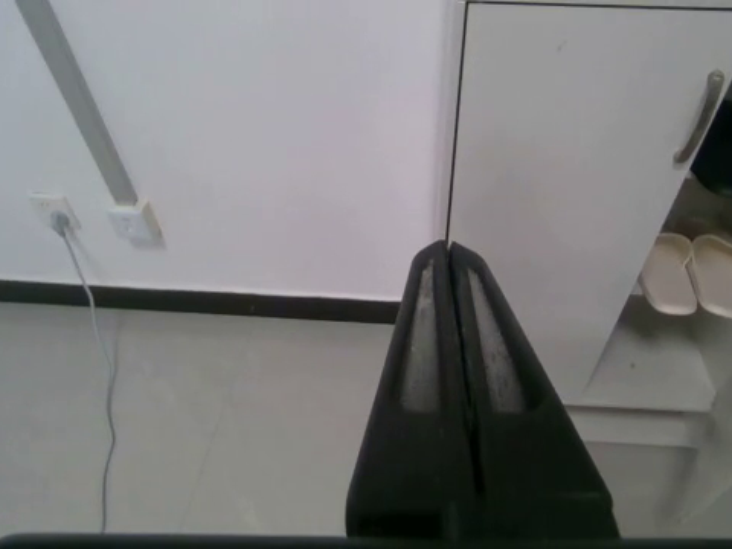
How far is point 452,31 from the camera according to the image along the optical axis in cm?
36.1

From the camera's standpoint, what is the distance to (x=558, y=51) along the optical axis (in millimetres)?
370

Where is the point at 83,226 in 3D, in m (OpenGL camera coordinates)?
(-0.499, 0.085, -0.925)

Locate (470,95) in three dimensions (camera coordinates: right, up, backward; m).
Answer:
(0.085, 0.145, -0.399)

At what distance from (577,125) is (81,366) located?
961mm

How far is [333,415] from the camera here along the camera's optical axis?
0.880 metres

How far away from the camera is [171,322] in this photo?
1.035 m

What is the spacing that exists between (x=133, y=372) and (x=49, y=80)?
0.512 m

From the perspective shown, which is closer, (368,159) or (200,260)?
(368,159)

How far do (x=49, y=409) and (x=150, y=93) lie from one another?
0.592 meters

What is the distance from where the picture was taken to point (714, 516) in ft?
2.396

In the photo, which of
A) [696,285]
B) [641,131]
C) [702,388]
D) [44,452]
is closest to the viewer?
[641,131]

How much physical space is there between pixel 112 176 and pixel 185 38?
27.0 cm

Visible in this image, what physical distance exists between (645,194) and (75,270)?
0.994 meters

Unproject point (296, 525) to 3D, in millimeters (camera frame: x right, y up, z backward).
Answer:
(-104, -379, -755)

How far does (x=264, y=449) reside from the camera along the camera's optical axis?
84.7 centimetres

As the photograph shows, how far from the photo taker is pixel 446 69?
39.1 cm

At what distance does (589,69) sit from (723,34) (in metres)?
0.098

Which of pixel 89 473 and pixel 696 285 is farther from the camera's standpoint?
pixel 89 473

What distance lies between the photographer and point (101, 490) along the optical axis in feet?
2.687

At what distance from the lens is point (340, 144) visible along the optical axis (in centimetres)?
74.4

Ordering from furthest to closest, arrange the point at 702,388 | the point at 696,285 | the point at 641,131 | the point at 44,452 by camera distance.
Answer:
the point at 44,452
the point at 702,388
the point at 696,285
the point at 641,131

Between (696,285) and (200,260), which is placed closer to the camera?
(696,285)
